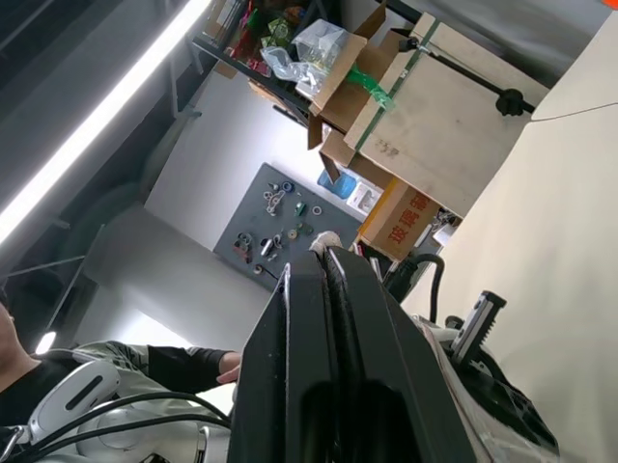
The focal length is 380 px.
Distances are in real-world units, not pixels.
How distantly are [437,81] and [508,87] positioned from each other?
15.8 cm

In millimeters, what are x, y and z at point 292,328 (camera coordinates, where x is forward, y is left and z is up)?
(63, 2, -16)

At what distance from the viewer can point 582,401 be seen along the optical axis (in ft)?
0.823

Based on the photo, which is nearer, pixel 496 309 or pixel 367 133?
pixel 496 309

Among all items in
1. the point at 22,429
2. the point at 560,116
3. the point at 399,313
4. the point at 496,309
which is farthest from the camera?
the point at 560,116

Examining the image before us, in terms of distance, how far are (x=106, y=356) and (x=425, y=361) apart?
0.953 meters

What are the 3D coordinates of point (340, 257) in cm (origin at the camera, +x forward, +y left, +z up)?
(8.7, -0.8, -0.6)

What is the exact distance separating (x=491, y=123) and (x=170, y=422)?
905 mm

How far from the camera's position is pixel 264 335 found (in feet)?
0.221

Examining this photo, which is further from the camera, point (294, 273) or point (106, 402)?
point (106, 402)

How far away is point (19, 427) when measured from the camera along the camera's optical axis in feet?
0.927

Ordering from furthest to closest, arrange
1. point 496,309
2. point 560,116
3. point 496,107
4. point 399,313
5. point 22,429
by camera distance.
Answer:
1. point 496,107
2. point 560,116
3. point 22,429
4. point 496,309
5. point 399,313

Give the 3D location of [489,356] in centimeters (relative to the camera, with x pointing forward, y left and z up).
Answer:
(21.8, -10.6, -7.2)

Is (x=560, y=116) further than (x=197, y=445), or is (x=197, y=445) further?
(x=560, y=116)

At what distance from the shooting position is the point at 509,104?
864 millimetres

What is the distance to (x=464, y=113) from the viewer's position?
907mm

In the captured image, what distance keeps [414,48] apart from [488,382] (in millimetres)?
889

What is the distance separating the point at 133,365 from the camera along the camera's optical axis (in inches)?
34.60

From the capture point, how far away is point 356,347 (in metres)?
0.061

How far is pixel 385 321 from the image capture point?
0.065m

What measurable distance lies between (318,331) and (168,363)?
95.8 centimetres

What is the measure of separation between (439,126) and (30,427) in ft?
3.051

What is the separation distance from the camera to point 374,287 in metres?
0.073
